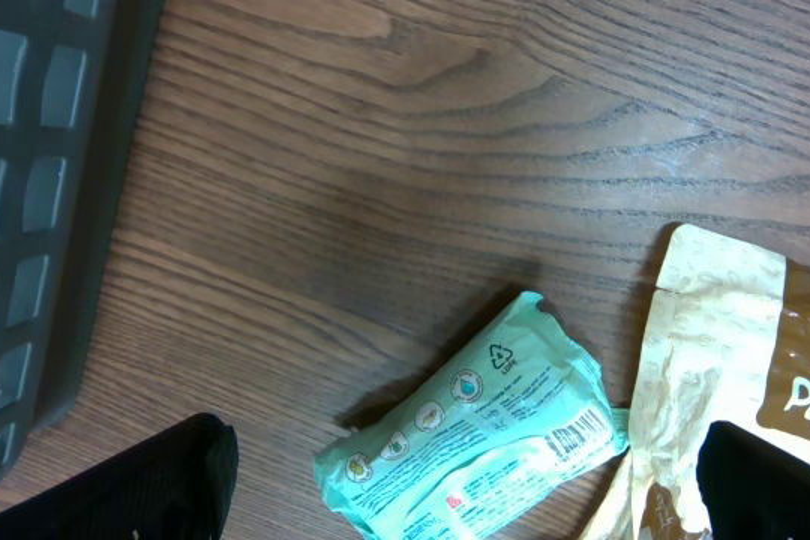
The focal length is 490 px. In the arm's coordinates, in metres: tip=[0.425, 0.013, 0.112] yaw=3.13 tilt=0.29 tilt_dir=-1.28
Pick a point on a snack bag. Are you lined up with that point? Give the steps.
Snack bag: pixel (791, 354)
Spot straight below the gripper: (482, 301)
Offset right in the picture ≈ 0.110 m
Offset up in the picture ≈ -0.008 m
Picture right, in the arm's axes = (cos(yaw), sin(yaw)) = (cos(3.13), sin(3.13)) = (-1.000, 0.012)
Picture up, in the arm's axes = (-sin(yaw), cos(yaw)) = (-0.012, -1.000)
Move = offset right × picture right + offset up × picture up = 0.110 × (-1.000, 0.012) + (-0.008) × (-0.012, -1.000) = (-0.110, 0.009) m
Target = tip + move = (0.425, 0.013) + (-0.110, 0.009) = (0.315, 0.022) m
Length of the move = √((-0.110)² + 0.009²) = 0.110 m
Lined up (within 0.02 m)? 0.110 ≥ 0.02, so no
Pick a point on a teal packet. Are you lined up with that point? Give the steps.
Teal packet: pixel (504, 428)
Spot straight below the gripper: (482, 301)
Offset right in the picture ≈ 0.011 m
Offset up in the picture ≈ -0.045 m
Picture right, in the arm's axes = (cos(yaw), sin(yaw)) = (cos(3.13), sin(3.13)) = (-1.000, 0.012)
Picture up, in the arm's axes = (-sin(yaw), cos(yaw)) = (-0.012, -1.000)
Move = offset right × picture right + offset up × picture up = 0.011 × (-1.000, 0.012) + (-0.045) × (-0.012, -1.000) = (-0.010, 0.045) m
Target = tip + move = (0.425, 0.013) + (-0.010, 0.045) = (0.415, 0.058) m
Length of the move = √((-0.010)² + 0.045²) = 0.046 m
Lined up (within 0.02 m)? 0.046 ≥ 0.02, so no
